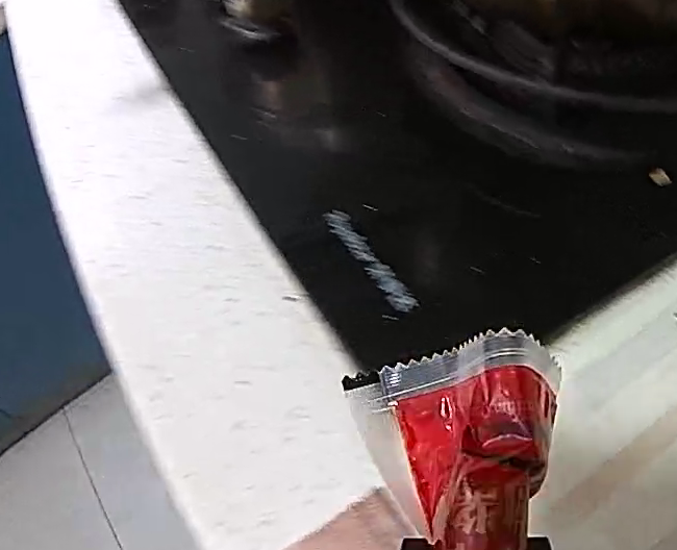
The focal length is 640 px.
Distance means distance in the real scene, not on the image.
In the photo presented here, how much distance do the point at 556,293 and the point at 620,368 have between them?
4.8cm

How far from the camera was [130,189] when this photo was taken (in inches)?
15.59

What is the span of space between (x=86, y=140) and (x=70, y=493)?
0.919 metres

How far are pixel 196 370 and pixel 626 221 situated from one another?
0.233 metres

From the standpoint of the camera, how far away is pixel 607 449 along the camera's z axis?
0.811ft

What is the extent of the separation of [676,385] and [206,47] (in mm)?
404

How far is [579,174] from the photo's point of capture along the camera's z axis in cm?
33.3

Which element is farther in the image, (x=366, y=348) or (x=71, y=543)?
(x=71, y=543)

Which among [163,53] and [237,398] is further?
[163,53]

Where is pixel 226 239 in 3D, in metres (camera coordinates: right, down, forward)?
(-0.063, -0.021, 0.353)

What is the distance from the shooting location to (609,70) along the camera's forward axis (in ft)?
0.989

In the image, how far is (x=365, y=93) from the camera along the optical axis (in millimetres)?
400

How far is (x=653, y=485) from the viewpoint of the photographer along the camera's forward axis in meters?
0.234

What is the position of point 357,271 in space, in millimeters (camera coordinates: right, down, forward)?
(10, -2, 321)

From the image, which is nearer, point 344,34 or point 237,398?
point 237,398

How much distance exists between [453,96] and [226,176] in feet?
0.471

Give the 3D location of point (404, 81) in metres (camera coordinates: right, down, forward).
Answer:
(0.038, -0.126, 0.401)

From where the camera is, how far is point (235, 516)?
0.264m

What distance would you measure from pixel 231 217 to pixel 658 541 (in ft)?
0.905

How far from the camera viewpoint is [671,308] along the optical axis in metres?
0.279

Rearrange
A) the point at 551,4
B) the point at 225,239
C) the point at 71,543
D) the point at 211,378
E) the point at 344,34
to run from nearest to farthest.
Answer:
the point at 551,4, the point at 211,378, the point at 225,239, the point at 344,34, the point at 71,543

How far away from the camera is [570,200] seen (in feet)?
1.060

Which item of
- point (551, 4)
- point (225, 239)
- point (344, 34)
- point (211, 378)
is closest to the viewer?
point (551, 4)
